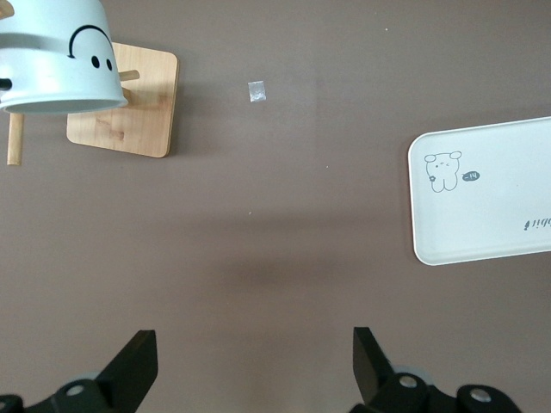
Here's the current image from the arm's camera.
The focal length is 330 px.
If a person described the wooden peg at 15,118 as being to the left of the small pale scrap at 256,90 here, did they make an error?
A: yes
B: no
B
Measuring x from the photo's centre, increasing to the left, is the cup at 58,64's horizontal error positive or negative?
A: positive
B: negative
A
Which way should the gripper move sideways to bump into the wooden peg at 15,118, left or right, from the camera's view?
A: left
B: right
A
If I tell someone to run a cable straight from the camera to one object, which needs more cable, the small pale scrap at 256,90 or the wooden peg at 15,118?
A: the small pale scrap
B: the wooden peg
A
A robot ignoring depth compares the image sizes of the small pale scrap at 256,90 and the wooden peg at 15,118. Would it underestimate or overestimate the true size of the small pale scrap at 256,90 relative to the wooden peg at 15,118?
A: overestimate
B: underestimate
B
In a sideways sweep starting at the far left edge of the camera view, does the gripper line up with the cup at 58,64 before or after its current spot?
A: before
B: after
A
